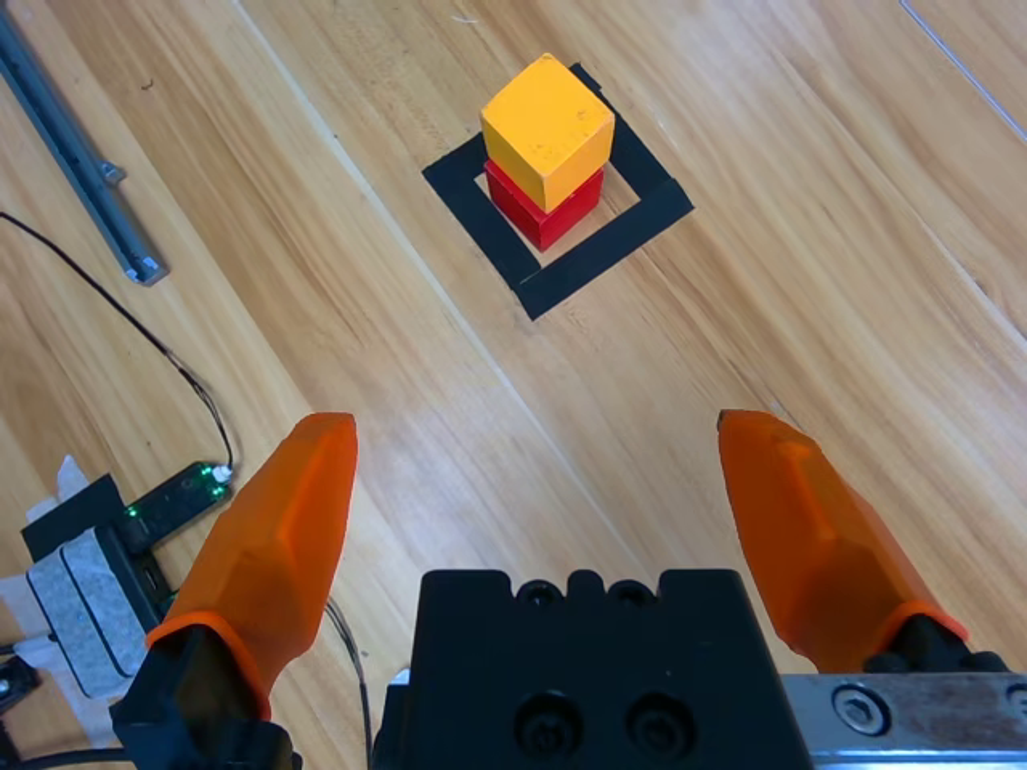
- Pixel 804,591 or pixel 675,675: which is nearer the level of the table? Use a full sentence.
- The one that's lower is pixel 804,591.
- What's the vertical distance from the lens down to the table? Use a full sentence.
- The camera is 31.7 cm above the table.
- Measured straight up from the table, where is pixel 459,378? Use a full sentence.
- Pixel 459,378 is 0.0 cm above the table.
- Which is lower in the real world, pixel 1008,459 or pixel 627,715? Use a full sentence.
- The one that's lower is pixel 1008,459.
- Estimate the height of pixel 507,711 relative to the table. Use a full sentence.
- Pixel 507,711 is 24.8 cm above the table.
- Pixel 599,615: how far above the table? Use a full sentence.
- Pixel 599,615 is 23.7 cm above the table.
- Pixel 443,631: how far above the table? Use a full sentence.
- Relative to the table, the height of pixel 443,631 is 24.0 cm.
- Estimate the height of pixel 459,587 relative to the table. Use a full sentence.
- Measured up from the table, pixel 459,587 is at 23.5 cm.
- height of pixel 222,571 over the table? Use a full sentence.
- Measured up from the table, pixel 222,571 is at 22.6 cm.
